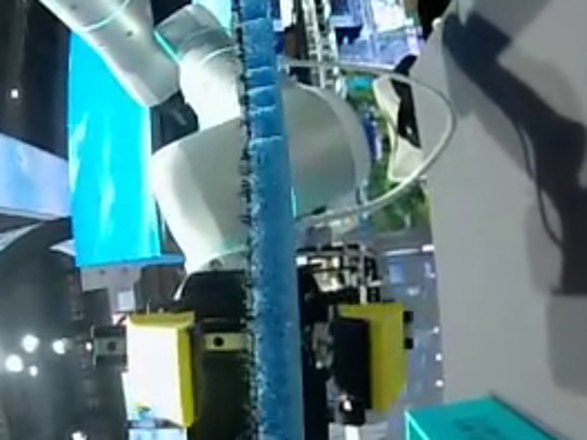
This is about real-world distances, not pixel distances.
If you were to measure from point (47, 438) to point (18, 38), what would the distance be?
481.3 cm

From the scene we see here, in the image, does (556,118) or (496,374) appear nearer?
(556,118)

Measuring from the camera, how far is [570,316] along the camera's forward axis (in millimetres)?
420

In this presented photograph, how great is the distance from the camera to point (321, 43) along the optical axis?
251.3 cm

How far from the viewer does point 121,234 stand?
2.567m

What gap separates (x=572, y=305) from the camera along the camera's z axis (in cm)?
41.5

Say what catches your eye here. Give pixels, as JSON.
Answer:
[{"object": "insole", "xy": [265, 212]}]

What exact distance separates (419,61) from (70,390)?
590.5 cm

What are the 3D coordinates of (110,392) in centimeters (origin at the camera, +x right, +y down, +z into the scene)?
(-263.3, 234.0, 597.9)

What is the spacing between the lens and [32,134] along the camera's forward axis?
4.893m

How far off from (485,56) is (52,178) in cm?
522.4

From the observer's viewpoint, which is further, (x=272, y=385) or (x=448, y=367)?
(x=448, y=367)

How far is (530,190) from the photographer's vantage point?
498 millimetres

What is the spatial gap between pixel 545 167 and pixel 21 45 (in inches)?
231.98

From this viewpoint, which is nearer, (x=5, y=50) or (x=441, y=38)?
(x=441, y=38)

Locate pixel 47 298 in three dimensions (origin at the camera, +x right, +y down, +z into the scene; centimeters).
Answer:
(-301.7, 85.4, 515.4)

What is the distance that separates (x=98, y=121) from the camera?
2.604 meters

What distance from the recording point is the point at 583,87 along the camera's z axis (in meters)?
0.366
